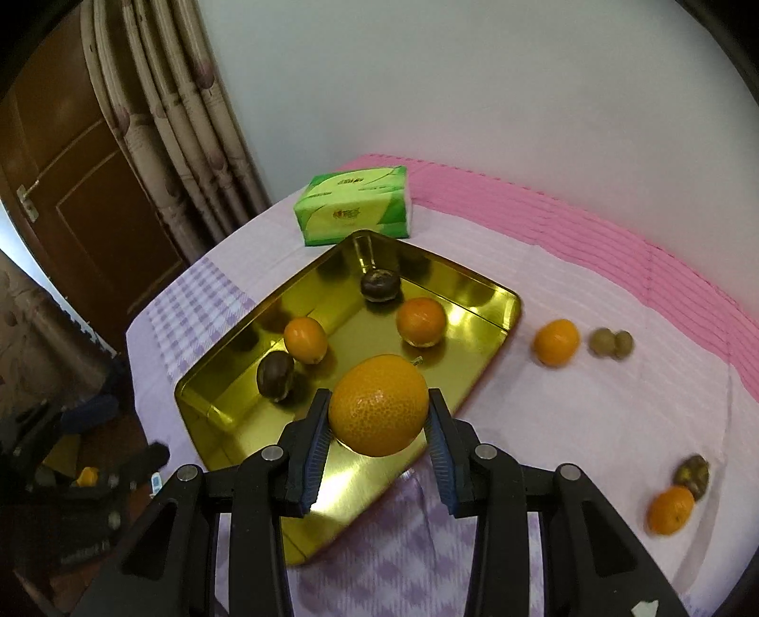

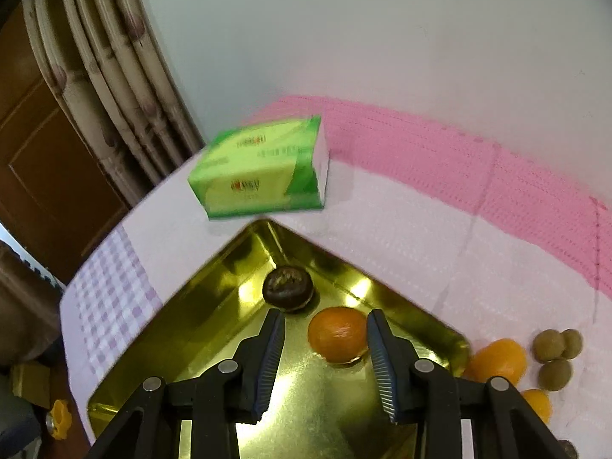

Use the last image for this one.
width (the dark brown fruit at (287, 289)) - 3.8 centimeters
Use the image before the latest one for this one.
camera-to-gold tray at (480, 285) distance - 21.6 centimeters
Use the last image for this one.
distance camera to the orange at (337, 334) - 14.8 centimeters
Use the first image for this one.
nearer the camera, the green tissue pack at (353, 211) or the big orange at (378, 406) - The big orange
